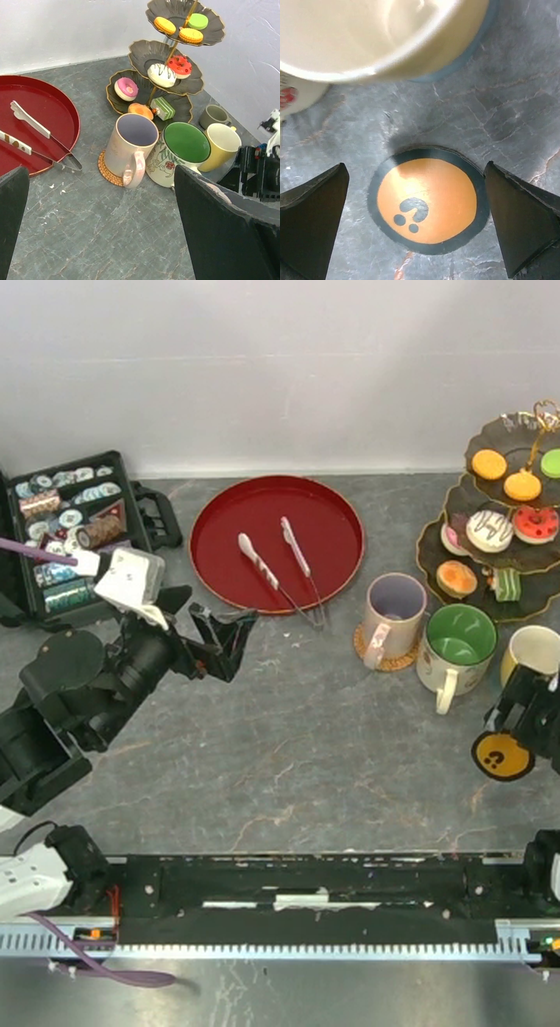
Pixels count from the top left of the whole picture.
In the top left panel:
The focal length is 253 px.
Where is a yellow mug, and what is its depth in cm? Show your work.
Pixel: (223, 141)
Endpoints: (218, 167), (225, 125)
Span in the image = √((225 − 218)² + (167 − 125)²) = 43 px
Actual span ≈ 9.7 cm
Depth = focal length × actual span ÷ span in the image = 253 × 9.7 ÷ 43 = 57.1 cm
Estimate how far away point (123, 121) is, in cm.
50.1
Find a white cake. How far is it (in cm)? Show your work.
Pixel: (160, 72)
Endpoints: (149, 66), (174, 84)
Span in the image = √((174 − 149)² + (84 − 66)²) = 31 px
Actual span ≈ 6.9 cm
Depth = focal length × actual span ÷ span in the image = 253 × 6.9 ÷ 31 = 56.3 cm
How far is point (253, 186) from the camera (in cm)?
47.1
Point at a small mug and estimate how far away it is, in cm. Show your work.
Pixel: (215, 114)
Endpoints: (199, 118), (227, 114)
Span in the image = √((227 − 199)² + (118 − 114)²) = 28 px
Actual span ≈ 7.8 cm
Depth = focal length × actual span ÷ span in the image = 253 × 7.8 ÷ 28 = 70.5 cm
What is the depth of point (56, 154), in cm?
55.2
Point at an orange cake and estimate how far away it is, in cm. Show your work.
Pixel: (164, 24)
Endpoints: (154, 20), (175, 31)
Span in the image = √((175 − 154)² + (31 − 20)²) = 24 px
Actual span ≈ 4.8 cm
Depth = focal length × actual span ÷ span in the image = 253 × 4.8 ÷ 24 = 50.6 cm
